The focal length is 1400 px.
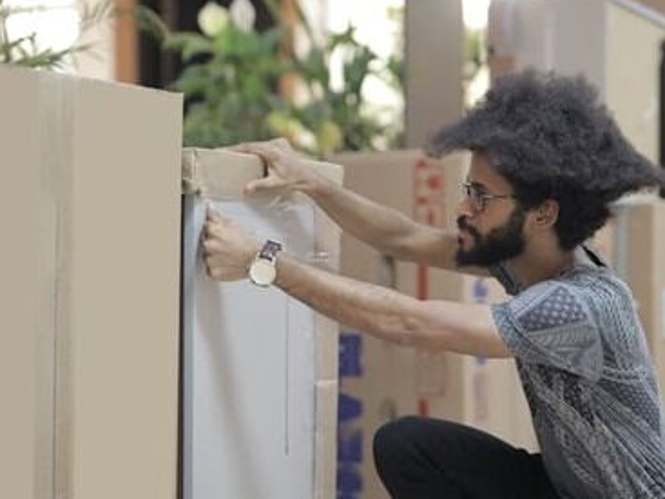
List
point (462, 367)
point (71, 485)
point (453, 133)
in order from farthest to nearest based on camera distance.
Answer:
point (462, 367), point (453, 133), point (71, 485)

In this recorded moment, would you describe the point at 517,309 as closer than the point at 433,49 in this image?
Yes

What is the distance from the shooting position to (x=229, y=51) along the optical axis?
679cm

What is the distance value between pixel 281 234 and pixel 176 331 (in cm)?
33

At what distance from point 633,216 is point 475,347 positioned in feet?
6.47

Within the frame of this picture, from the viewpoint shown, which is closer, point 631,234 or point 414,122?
point 631,234

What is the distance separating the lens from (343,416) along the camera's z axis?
10.1 ft

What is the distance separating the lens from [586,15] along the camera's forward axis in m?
3.56

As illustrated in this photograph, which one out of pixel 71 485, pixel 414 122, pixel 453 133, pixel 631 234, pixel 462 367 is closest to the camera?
pixel 71 485

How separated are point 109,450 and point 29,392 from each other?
0.14 metres

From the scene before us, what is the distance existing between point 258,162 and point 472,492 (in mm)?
583

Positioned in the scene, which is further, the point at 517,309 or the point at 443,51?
the point at 443,51

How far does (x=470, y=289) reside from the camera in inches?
117

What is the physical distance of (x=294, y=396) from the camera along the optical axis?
6.85 feet

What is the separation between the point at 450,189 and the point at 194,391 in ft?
3.99

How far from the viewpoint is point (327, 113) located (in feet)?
18.6

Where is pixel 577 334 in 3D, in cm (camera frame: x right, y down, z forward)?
(32, 11, 182)

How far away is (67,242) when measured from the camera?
164cm

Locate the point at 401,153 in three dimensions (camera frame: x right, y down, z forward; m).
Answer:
(0.15, -0.21, 3.03)

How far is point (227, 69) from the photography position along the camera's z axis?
6.88m

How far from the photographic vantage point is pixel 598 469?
1.89 metres

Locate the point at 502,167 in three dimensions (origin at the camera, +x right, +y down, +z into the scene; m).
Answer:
(0.23, -0.11, 1.89)

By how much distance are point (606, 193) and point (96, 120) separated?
71 centimetres
